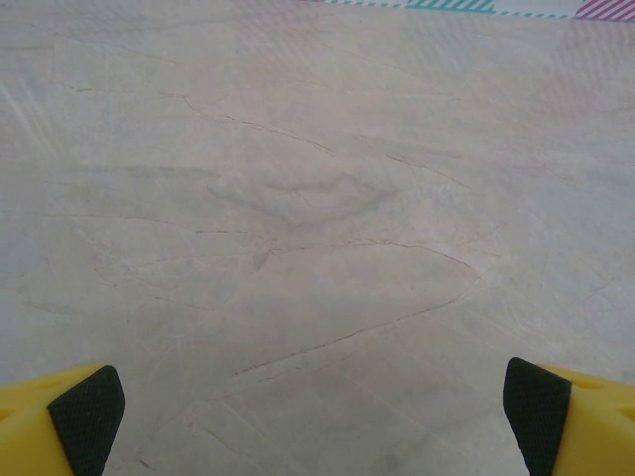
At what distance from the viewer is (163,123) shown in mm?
236

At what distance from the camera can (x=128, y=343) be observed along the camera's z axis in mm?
153

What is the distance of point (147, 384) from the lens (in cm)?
14.4

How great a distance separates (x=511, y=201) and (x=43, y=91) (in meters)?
0.29

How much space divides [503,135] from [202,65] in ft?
0.70

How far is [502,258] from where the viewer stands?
0.19 meters

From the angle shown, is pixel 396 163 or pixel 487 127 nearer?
pixel 396 163

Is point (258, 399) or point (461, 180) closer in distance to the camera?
point (258, 399)

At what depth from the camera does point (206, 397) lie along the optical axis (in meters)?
0.14

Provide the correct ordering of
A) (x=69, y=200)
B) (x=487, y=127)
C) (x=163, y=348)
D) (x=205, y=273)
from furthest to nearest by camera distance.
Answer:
1. (x=487, y=127)
2. (x=69, y=200)
3. (x=205, y=273)
4. (x=163, y=348)

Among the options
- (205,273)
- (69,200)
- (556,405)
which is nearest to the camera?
(556,405)

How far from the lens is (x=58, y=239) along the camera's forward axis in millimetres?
180

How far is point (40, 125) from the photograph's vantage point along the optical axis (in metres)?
0.23

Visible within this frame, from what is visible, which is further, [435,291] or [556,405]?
[435,291]

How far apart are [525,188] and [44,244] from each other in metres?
0.25

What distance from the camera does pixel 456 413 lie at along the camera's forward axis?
0.474ft

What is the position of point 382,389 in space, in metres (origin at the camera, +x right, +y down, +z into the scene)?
(0.027, 0.057, 0.149)

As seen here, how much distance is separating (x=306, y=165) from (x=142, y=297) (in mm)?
111

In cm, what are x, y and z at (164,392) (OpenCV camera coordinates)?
(-5.4, 5.6, 14.2)

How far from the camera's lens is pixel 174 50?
289 mm

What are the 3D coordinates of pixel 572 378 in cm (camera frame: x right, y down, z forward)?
(5.6, 3.0, 8.2)

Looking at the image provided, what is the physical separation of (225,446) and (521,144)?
23.9 centimetres

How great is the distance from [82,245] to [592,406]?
193 mm
